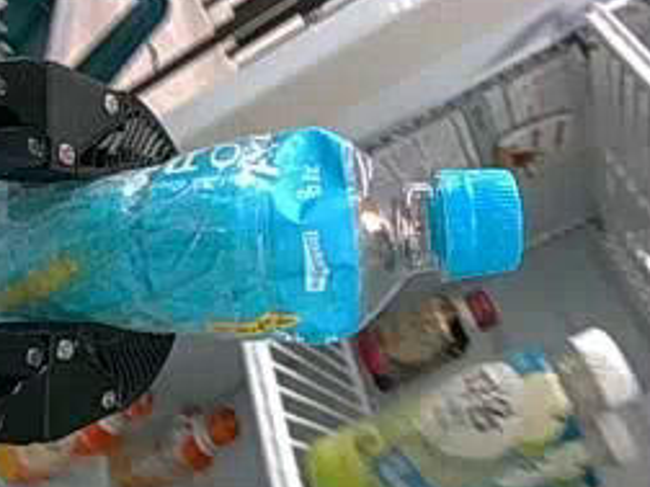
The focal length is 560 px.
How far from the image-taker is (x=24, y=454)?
0.456 meters

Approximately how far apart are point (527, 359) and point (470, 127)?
224 mm

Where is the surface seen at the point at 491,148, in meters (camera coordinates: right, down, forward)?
(0.142, -0.081, 0.470)

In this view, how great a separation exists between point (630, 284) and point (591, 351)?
0.360 meters

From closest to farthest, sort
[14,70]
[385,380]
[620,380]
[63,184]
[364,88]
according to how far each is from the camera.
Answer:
1. [14,70]
2. [63,184]
3. [620,380]
4. [364,88]
5. [385,380]

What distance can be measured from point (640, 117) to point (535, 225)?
0.243 meters

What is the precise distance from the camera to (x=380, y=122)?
42.4 centimetres

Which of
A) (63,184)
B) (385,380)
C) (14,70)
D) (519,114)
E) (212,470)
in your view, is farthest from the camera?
(212,470)

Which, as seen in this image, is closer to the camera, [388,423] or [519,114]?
[388,423]

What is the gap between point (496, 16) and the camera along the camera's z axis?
372 mm

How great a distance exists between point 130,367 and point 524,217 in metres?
0.517

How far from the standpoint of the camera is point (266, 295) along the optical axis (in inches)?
5.20

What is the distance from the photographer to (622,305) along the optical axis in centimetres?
58.1

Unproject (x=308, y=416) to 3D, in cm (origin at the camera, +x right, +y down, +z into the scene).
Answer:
(-1.1, 11.6, 37.6)

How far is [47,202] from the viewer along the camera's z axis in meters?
0.151

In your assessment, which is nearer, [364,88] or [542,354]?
[542,354]

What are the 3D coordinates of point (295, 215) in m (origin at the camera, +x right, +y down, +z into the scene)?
(-0.007, -0.007, 0.130)

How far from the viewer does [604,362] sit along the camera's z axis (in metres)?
0.270

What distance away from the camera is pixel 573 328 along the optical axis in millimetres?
593

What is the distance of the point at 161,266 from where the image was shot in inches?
5.38

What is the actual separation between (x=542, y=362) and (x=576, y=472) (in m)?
0.163

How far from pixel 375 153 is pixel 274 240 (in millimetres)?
327

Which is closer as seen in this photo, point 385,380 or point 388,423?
point 388,423
